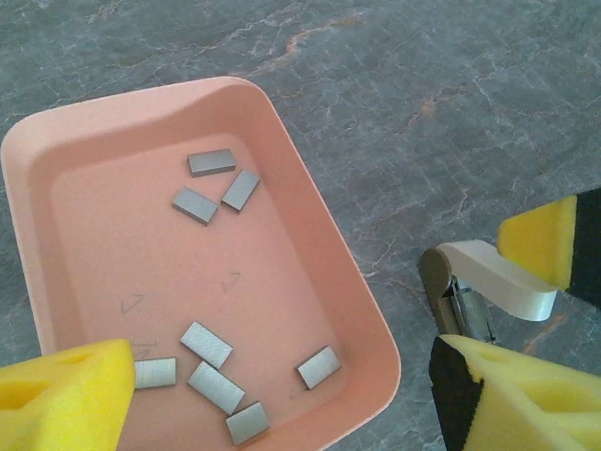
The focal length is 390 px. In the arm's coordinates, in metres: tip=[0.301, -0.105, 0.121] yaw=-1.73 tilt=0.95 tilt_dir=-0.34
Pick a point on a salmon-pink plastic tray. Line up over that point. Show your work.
Salmon-pink plastic tray: pixel (119, 265)
Going straight down, the gripper lands at: (230, 384)
Error right in the image ~ -0.060 m
Error up in the image ~ 0.056 m
Image right, in the arm's axes = (cos(yaw), sin(yaw)) = (cos(-1.73), sin(-1.73)) = (-0.159, -0.987)
Image up, in the arm's axes = (-sin(yaw), cos(yaw)) = (0.987, -0.159)
Move = error right * image right + error up * image up = -0.060 * (-0.159, -0.987) + 0.056 * (0.987, -0.159) = (0.065, 0.050) m
Goal = tip + move = (0.301, -0.105) + (0.065, 0.050) = (0.366, -0.055) m
Length of the move = sqrt(0.065**2 + 0.050**2) = 0.082 m
Already lined up (within 0.02 m)? 0.082 >= 0.02, so no
